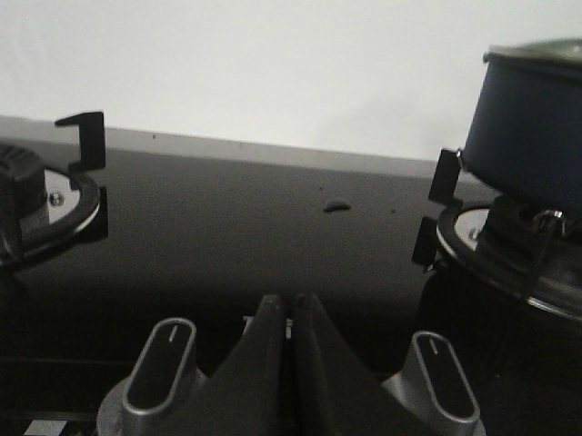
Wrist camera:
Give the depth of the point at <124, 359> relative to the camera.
20.4 cm.

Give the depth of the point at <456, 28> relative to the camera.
52.5 cm.

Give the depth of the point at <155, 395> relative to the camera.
11.5 cm.

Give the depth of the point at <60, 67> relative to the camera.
50.5 cm.

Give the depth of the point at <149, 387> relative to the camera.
11.7 cm.

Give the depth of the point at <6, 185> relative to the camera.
24.4 cm.

